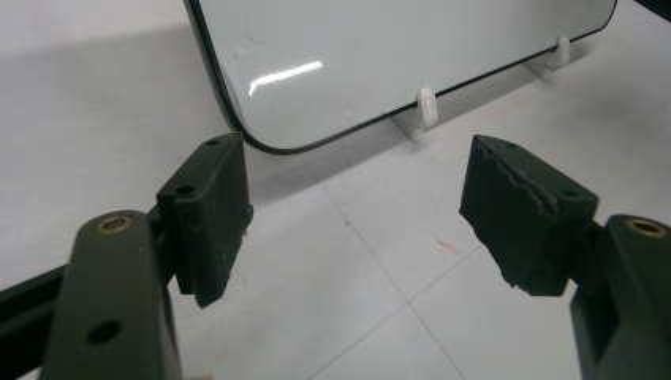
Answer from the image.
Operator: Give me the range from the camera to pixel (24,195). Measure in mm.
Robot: 152 mm
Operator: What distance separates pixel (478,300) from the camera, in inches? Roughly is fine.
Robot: 7 in
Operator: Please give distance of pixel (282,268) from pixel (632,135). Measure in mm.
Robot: 315 mm
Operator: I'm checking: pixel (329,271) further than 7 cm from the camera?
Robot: Yes
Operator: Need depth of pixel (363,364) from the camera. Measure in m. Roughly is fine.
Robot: 0.15 m
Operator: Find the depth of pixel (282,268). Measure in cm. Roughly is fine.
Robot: 16 cm
